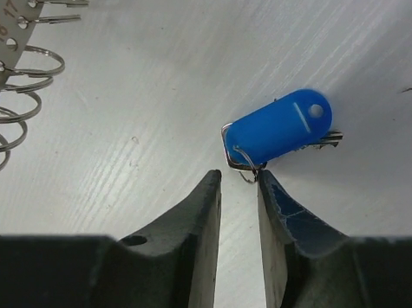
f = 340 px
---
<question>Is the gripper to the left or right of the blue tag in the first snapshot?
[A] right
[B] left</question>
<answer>[B] left</answer>
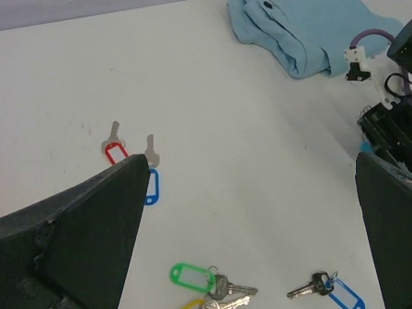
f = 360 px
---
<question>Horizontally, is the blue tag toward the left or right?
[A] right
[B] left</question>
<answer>[A] right</answer>
